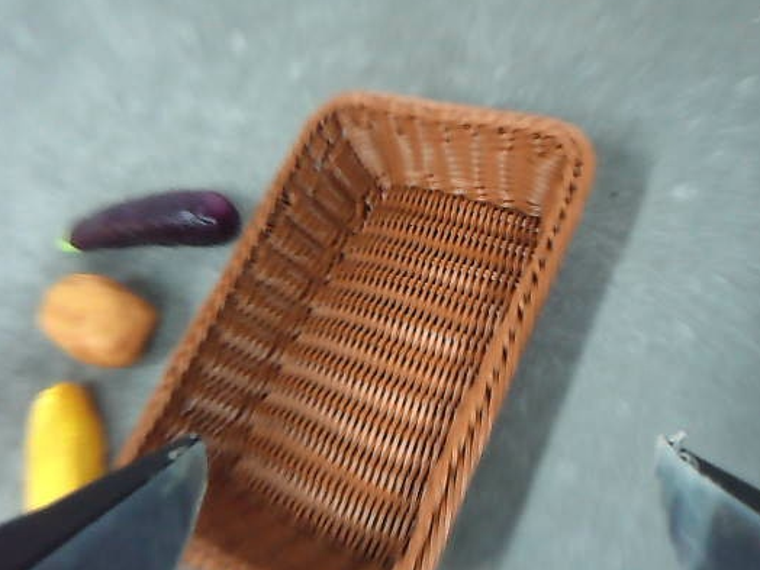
(1) Find the left/right offset of the basket seen at (374, 358) relative to the tips of the gripper. Use a full sentence.
Solution: The left-right offset of the basket seen at (374, 358) with respect to the end effector is 42 mm to the left.
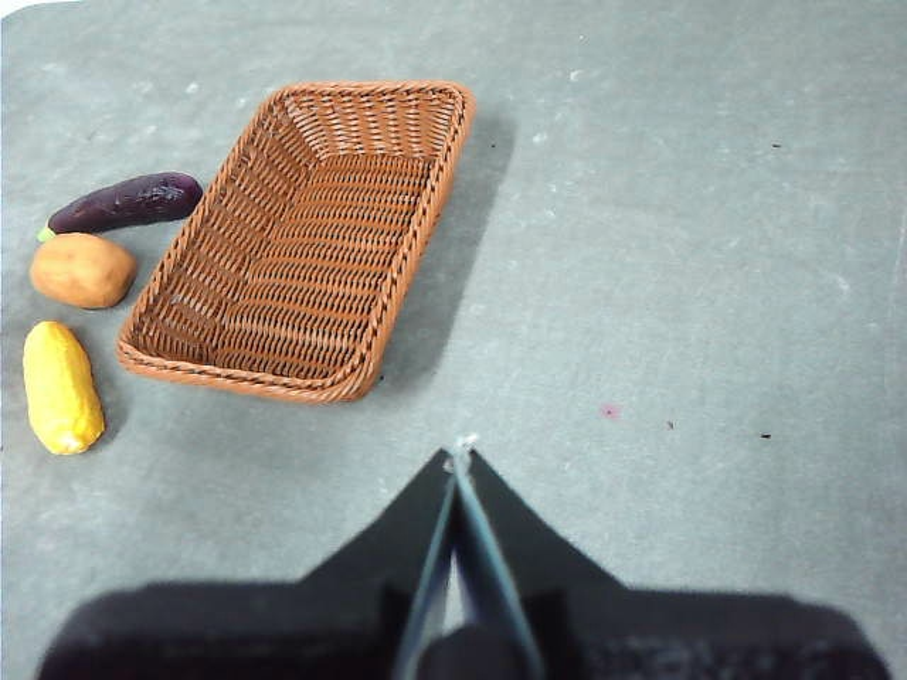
(2) Find the left/right offset of the bumpy yellow vegetable seen at (61, 387) relative to the tips of the gripper. Use a full sentence.
Solution: The left-right offset of the bumpy yellow vegetable seen at (61, 387) with respect to the end effector is 286 mm to the left.
